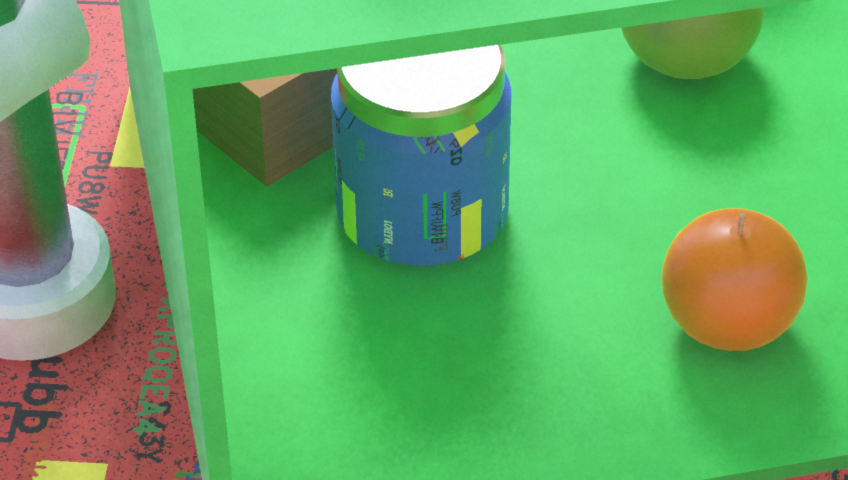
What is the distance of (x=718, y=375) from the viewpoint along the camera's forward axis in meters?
1.04

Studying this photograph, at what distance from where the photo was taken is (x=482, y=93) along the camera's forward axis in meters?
1.03

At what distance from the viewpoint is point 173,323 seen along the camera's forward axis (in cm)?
107.5

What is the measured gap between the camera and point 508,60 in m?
1.19

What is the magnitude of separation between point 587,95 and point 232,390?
0.26 m

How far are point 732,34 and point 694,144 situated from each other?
0.184 feet

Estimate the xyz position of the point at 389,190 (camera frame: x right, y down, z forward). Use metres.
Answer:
(-0.015, -0.022, 1.051)

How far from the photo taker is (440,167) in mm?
1039

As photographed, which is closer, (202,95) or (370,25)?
(370,25)

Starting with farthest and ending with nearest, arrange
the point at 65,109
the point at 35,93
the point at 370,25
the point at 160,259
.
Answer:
the point at 65,109, the point at 160,259, the point at 35,93, the point at 370,25

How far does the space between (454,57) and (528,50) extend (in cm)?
15.6

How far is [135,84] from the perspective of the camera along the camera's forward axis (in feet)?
3.58

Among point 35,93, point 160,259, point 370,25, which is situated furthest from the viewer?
point 160,259

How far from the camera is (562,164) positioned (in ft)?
3.73

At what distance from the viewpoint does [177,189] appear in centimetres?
81.9

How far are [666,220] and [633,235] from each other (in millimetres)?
19

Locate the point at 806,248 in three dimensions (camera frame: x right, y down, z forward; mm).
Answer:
(177, 4, 1095)

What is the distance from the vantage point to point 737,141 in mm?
1147

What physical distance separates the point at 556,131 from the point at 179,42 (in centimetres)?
39.0

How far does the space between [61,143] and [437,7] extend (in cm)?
40.4

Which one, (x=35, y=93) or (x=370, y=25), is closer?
(x=370, y=25)

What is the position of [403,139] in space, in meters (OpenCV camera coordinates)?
(-0.009, -0.044, 1.032)

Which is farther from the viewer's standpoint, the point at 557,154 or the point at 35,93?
the point at 557,154
